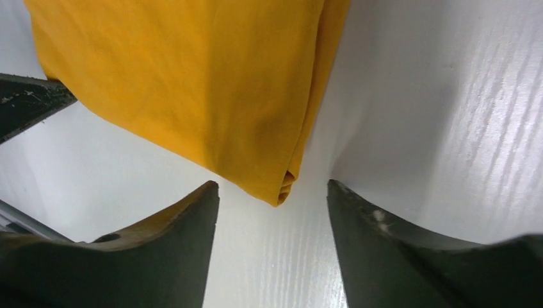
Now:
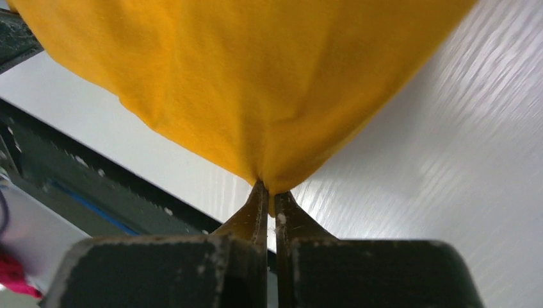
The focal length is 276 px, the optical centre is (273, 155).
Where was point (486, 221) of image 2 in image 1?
out of view
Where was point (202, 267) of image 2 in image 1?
on the gripper
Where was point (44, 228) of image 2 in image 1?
out of view
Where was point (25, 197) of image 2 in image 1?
out of view
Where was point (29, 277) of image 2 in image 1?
out of view
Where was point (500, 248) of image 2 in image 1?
out of view
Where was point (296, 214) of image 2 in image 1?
on the gripper
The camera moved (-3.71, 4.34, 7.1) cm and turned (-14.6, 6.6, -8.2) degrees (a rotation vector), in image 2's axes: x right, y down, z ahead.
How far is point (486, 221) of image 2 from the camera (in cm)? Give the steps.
Same point in image 1: out of view, so can't triangulate
Depth by eye ≈ 11.5 cm
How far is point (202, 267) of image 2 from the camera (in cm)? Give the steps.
Same point in image 1: it moves with the camera, so can't triangulate
Depth by eye ≈ 3.2 cm
